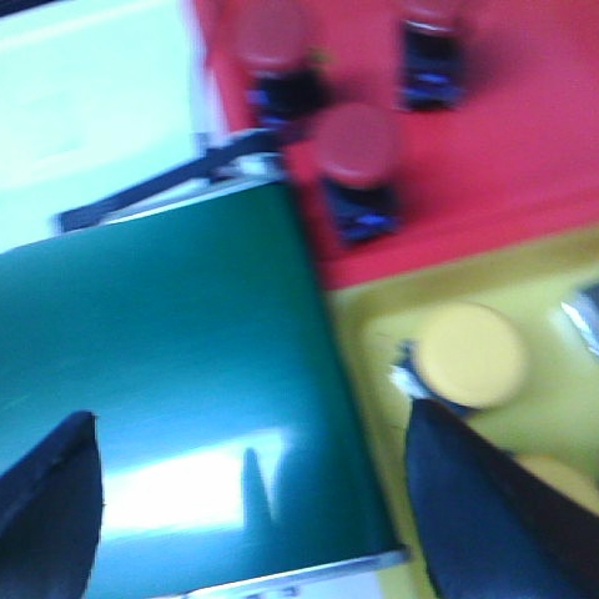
Operator: If the photo were mistakenly rotated 180 degrees and then flipped top-to-bottom, which side of centre would the red plastic tray near (540, 155) be on, left or right?
Robot: left
Operator: Which side of the red plastic tray near (540, 155) do I nudge, right or left, so it ends up farther from the middle of the image?
Robot: left
Operator: To spot the yellow tray near (577, 411) near the end of an edge-to-edge sweep of the photo, should the sweep begin at the right or left edge?
Robot: left
